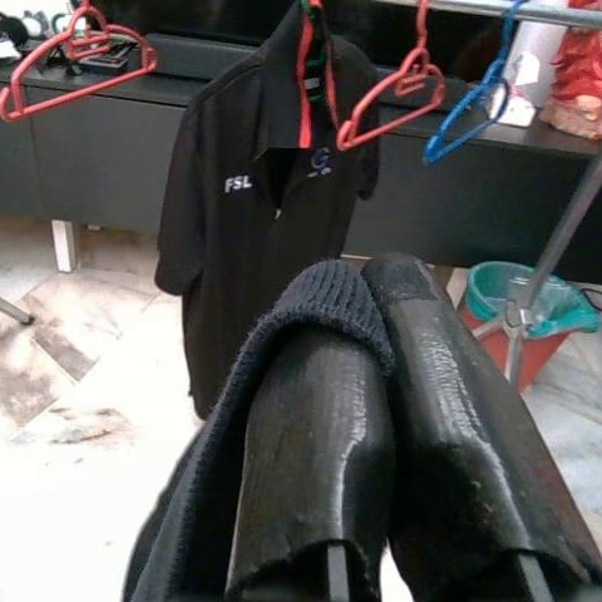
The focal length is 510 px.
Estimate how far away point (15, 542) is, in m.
0.835
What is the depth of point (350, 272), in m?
0.079
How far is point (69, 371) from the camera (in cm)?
113.5
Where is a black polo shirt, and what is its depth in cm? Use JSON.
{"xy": [264, 188], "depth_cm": 72.8}
